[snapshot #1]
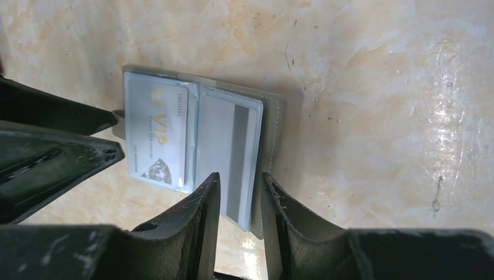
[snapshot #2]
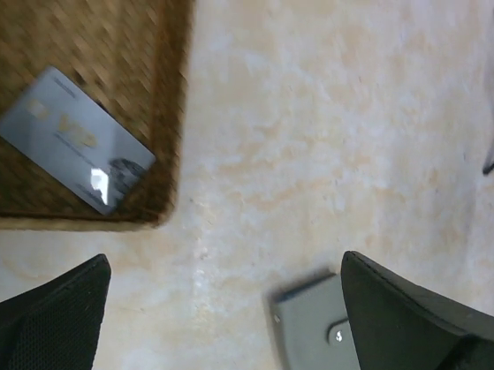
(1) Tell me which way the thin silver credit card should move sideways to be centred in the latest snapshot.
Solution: right
